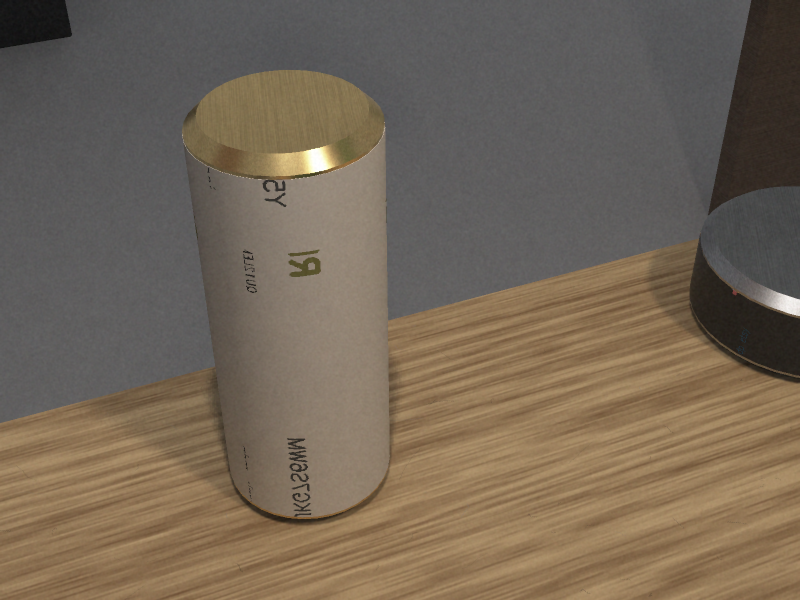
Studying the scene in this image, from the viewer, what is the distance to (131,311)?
60.00 inches

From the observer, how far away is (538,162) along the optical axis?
1828 mm

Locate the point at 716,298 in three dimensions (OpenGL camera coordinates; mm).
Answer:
(116, 1, -407)

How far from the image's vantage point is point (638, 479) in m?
0.366

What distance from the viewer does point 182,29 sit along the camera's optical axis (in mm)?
2238

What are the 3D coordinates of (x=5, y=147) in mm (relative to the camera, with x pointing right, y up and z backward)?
(-667, 258, -1873)

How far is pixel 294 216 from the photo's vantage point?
0.278 metres

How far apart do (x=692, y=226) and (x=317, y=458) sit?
1437mm

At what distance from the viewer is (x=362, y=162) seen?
11.00 inches

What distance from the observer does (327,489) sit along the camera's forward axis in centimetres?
34.1

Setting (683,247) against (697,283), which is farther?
(683,247)

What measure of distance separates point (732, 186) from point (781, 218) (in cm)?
126.1

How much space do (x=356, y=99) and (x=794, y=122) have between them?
1.448 metres

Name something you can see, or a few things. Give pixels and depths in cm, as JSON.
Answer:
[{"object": "can", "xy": [295, 284], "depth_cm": 29.1}]

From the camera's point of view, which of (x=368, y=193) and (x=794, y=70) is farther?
(x=794, y=70)

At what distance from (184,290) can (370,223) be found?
1.301 m

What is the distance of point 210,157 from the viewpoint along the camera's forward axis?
10.83 inches

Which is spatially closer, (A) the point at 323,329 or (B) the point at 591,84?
(A) the point at 323,329
